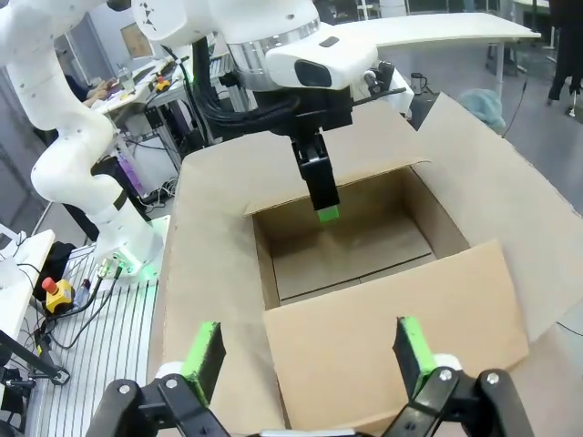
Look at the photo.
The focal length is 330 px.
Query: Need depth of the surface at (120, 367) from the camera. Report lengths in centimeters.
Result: 60.4cm.
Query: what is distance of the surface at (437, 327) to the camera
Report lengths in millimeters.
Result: 260mm.
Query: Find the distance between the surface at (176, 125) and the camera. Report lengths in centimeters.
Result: 216.6cm.
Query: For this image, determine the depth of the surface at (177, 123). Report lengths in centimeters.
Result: 219.6cm.
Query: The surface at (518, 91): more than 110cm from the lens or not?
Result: Yes.
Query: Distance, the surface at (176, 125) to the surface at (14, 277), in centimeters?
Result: 167.7cm.
